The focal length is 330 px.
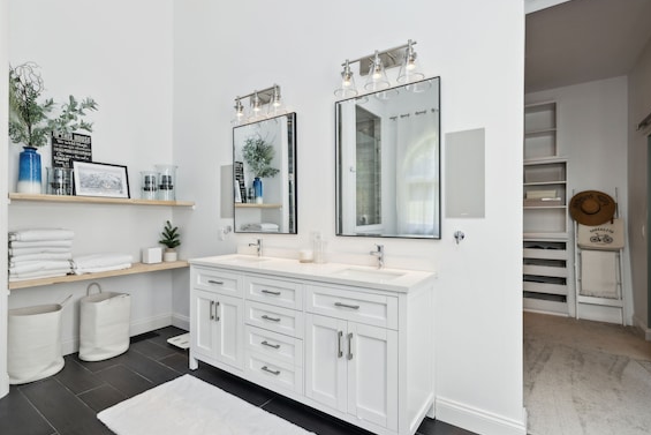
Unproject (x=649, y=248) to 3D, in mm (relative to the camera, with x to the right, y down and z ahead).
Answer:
(2907, 282, 3078)

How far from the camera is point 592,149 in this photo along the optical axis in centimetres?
412

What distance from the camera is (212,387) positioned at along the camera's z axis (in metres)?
2.23

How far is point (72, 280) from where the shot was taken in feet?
8.25

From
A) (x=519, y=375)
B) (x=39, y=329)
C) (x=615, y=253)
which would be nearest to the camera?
(x=519, y=375)

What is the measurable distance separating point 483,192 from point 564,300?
11.0 feet

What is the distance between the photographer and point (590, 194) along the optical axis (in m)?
4.06

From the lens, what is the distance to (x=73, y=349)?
275 centimetres

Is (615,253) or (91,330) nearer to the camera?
(91,330)

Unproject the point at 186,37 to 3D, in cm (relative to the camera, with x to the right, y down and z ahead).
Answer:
(-145, -186, 339)

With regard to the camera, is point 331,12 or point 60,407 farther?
point 331,12

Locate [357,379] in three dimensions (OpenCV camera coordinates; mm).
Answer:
(165, 840, 1713)

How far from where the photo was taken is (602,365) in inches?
108

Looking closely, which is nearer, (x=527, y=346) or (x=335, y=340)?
(x=335, y=340)

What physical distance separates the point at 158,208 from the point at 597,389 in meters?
3.99

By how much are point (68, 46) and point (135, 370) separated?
108 inches

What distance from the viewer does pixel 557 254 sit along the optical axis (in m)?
4.21

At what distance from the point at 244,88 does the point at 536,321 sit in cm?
409

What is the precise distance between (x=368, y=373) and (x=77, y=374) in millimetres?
2209

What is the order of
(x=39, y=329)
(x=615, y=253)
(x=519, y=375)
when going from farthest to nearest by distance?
(x=615, y=253)
(x=39, y=329)
(x=519, y=375)

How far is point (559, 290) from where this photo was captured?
13.7ft

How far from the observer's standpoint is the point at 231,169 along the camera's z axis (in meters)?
3.06

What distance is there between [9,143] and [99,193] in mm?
670
